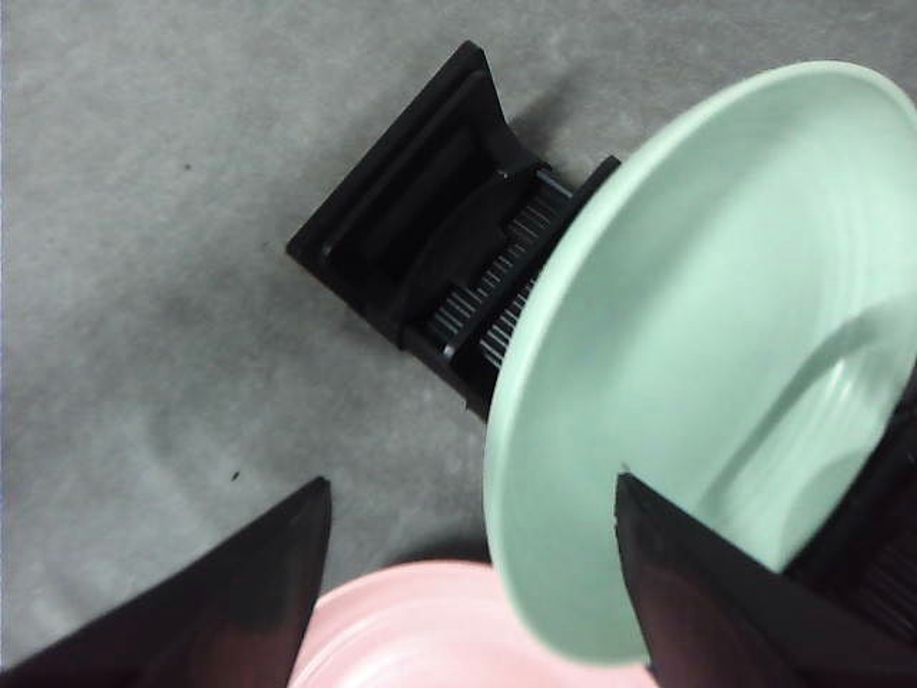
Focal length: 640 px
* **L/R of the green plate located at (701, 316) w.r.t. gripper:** right
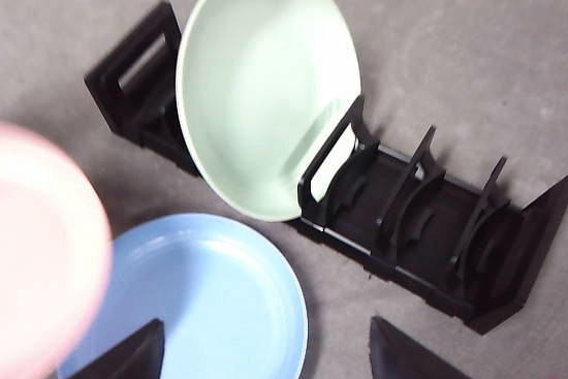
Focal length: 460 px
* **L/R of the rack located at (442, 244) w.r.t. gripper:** right
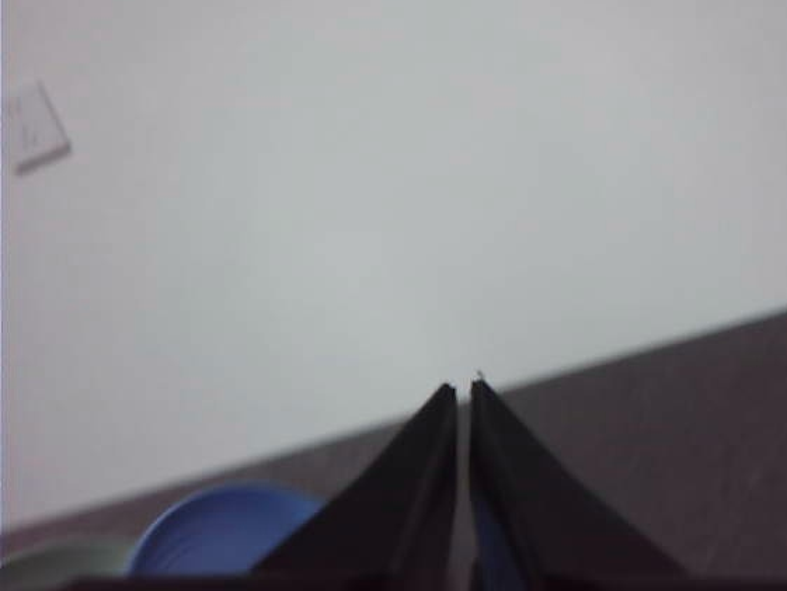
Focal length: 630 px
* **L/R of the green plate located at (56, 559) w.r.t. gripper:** left
